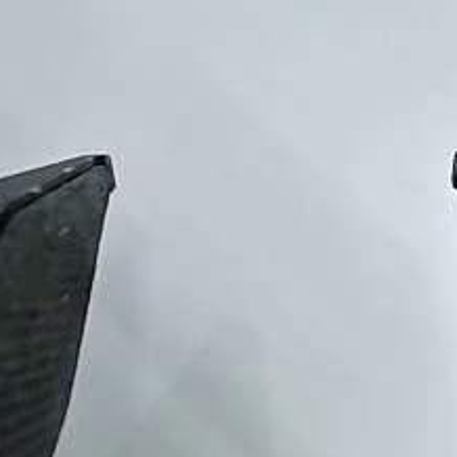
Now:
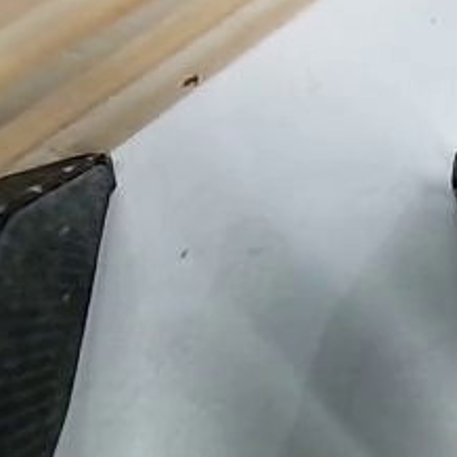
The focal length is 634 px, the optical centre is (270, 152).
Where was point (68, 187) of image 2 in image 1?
on the gripper
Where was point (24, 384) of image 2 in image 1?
on the gripper
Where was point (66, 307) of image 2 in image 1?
on the gripper
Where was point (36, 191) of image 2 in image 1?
on the gripper
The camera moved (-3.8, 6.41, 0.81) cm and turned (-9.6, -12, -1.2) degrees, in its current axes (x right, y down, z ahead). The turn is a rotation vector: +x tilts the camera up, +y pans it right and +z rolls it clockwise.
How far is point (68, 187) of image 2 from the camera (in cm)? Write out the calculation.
Match in image 1: it moves with the camera, so can't triangulate
Depth by eye ≈ 8.4 cm
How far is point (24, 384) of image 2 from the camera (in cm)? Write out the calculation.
Match in image 1: it moves with the camera, so can't triangulate
Depth by eye ≈ 7.0 cm
